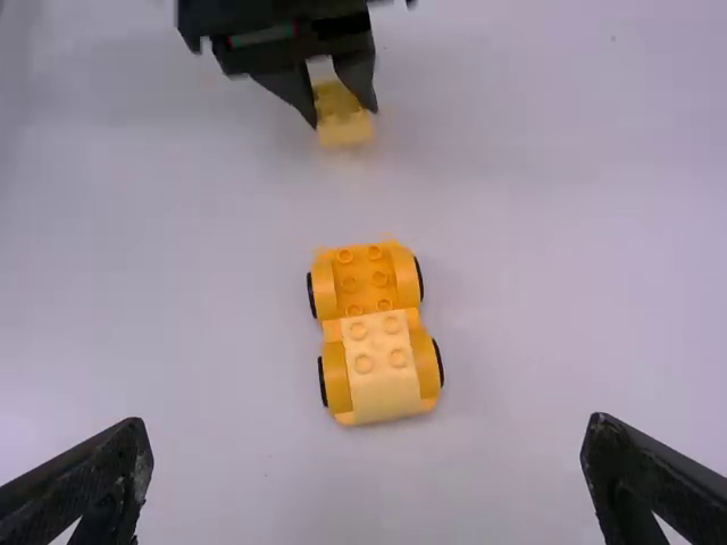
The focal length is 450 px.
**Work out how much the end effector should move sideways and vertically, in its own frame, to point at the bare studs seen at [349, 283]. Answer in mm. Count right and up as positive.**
[-10, -34]

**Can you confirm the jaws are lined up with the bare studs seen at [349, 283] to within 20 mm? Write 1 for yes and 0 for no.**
0

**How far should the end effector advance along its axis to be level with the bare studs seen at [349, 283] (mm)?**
142

